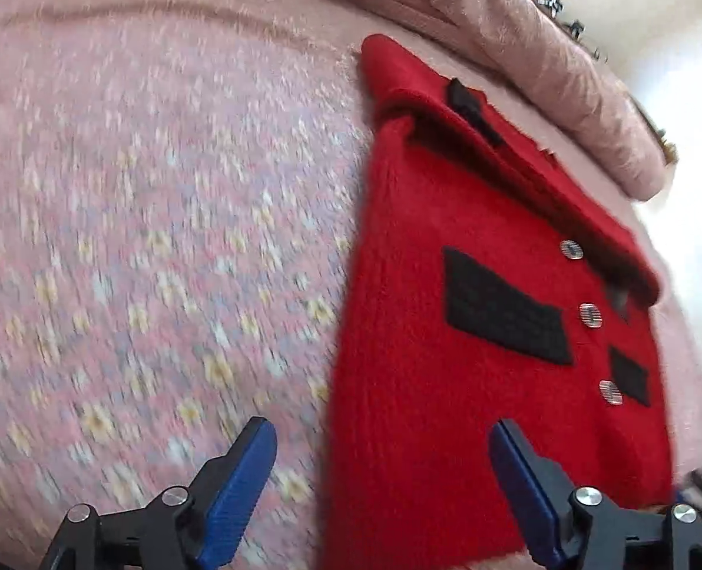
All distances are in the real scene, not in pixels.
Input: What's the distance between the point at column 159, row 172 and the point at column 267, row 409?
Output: About 0.104 metres.
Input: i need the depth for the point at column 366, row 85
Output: About 0.263 metres.
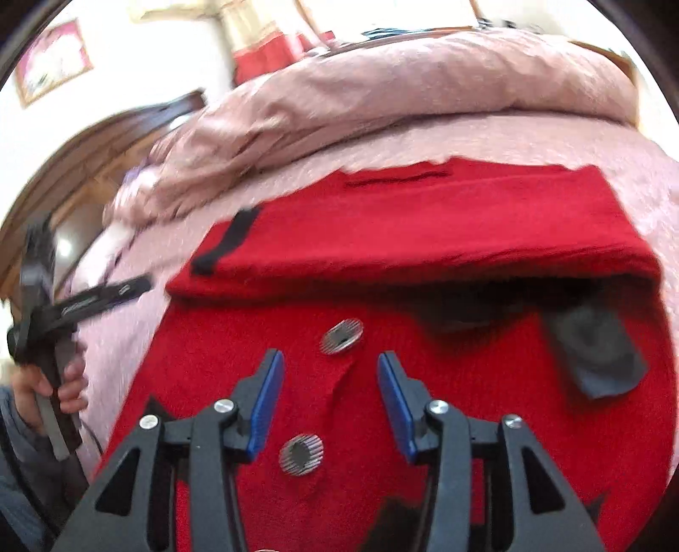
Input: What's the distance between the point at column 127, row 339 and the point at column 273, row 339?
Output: About 0.266 metres.
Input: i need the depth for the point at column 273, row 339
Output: About 0.173 metres.
